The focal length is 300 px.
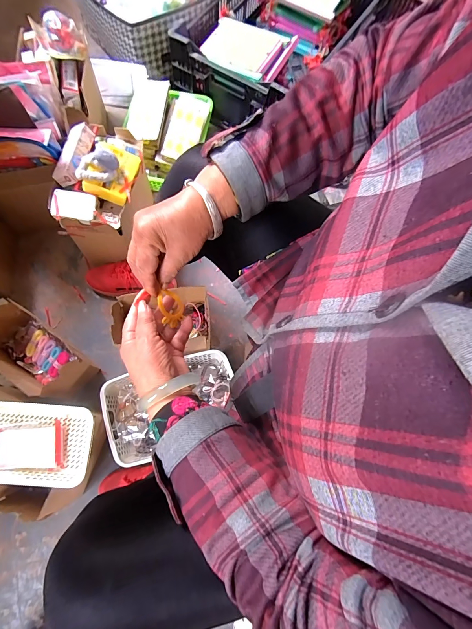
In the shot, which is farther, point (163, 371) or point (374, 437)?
point (163, 371)

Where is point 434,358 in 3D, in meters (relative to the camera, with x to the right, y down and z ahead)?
(0.093, 0.023, 0.153)

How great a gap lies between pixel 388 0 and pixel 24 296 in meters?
1.384

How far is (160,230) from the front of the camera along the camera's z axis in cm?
29.5

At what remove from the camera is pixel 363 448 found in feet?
0.518

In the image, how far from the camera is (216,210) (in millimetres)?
312

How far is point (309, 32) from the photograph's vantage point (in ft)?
3.537

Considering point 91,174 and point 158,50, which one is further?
point 158,50

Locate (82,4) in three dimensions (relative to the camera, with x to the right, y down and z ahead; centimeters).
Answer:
(-52.3, -102.3, 106.0)

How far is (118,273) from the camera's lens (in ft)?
2.433

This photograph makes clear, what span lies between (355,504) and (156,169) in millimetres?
965

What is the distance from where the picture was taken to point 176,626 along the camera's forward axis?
24.0 centimetres

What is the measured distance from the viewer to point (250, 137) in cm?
31.0

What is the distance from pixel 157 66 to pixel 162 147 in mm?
347

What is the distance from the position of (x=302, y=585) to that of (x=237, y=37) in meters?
1.168

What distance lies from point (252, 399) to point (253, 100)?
905 mm

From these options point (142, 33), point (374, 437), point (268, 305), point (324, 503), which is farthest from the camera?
point (142, 33)

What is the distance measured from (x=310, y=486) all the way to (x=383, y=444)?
2.79 inches

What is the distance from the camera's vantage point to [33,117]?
634mm

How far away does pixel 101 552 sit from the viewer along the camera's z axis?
9.92 inches

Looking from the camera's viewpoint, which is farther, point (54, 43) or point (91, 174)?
point (54, 43)

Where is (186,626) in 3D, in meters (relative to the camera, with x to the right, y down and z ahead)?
(-0.045, 0.285, 0.244)

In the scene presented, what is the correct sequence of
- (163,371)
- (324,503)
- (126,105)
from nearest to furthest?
(324,503) → (163,371) → (126,105)
